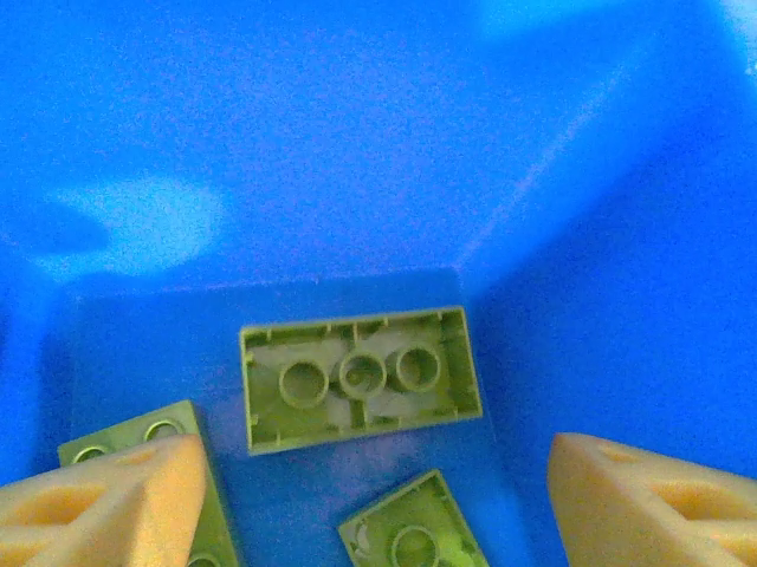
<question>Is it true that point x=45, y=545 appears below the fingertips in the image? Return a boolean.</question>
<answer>True</answer>
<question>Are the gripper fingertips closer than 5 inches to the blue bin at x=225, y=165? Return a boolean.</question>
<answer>True</answer>
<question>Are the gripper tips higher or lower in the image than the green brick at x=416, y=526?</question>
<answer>Higher</answer>
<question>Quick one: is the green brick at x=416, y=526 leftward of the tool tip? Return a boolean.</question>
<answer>False</answer>
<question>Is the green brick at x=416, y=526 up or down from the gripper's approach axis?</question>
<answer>Down</answer>
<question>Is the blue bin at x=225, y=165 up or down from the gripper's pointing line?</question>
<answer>Up</answer>
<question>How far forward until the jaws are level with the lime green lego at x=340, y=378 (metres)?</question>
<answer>About 0.035 metres</answer>
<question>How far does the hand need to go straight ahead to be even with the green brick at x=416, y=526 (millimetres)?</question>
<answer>About 14 millimetres</answer>
